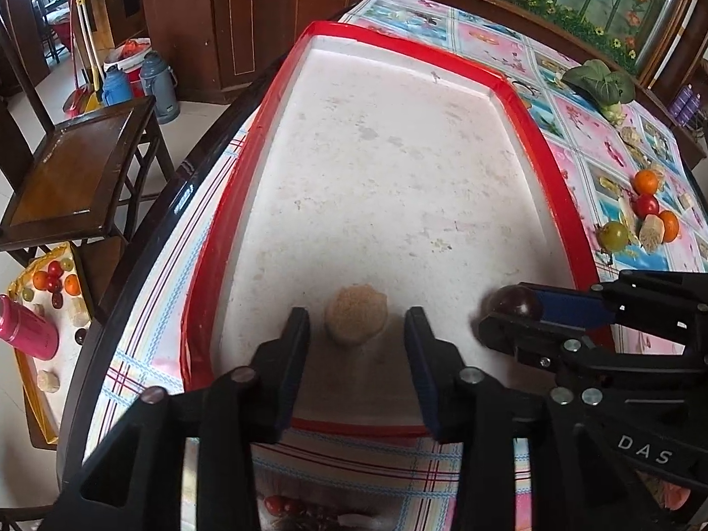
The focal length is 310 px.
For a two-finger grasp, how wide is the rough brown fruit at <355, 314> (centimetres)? ~2.4 cm
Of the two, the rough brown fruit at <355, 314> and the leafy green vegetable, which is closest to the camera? the rough brown fruit
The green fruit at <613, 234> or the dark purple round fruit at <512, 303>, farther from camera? the green fruit
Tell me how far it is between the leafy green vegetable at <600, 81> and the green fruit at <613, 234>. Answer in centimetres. ~34.0 cm
